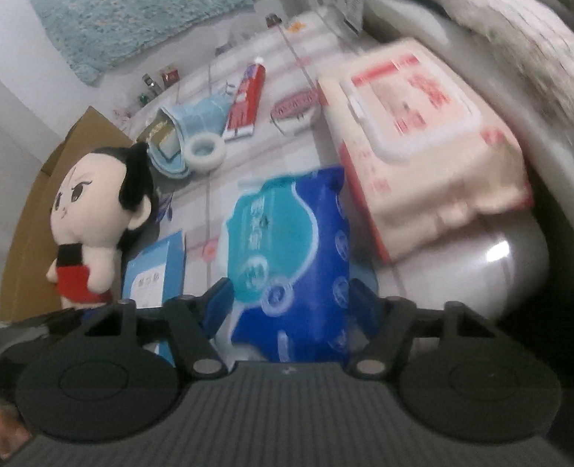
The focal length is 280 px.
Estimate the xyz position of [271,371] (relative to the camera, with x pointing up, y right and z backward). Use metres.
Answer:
(-0.032, -0.004, -0.059)

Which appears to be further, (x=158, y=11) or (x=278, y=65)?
(x=158, y=11)

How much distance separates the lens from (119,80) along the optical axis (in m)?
1.369

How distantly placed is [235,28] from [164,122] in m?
1.390

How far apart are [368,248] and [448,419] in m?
0.161

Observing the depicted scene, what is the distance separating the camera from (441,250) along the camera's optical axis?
171 millimetres

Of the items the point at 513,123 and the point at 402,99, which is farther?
the point at 402,99

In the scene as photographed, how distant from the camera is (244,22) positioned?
125.1cm

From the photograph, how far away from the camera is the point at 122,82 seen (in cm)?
139.2

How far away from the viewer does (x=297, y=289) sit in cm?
13.1

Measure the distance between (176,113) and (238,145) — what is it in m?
0.101

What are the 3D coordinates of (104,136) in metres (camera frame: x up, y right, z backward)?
(0.165, -0.318, -0.388)

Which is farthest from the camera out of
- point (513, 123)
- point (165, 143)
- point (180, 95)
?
point (180, 95)

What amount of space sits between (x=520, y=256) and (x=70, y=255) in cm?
40.2

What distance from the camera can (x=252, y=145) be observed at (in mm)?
298

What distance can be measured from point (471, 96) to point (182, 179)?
1.046 feet

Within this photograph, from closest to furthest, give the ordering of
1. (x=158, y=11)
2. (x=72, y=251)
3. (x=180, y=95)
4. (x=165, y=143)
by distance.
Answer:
(x=72, y=251) → (x=165, y=143) → (x=180, y=95) → (x=158, y=11)

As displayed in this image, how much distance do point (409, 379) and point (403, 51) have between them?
0.254 metres

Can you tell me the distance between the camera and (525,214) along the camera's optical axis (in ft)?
0.485

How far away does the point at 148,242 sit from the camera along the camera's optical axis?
11.97 inches

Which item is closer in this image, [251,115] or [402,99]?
[402,99]

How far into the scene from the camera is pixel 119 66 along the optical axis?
4.220 ft

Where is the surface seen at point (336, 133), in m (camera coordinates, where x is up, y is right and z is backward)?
(0.076, 0.038, -0.201)
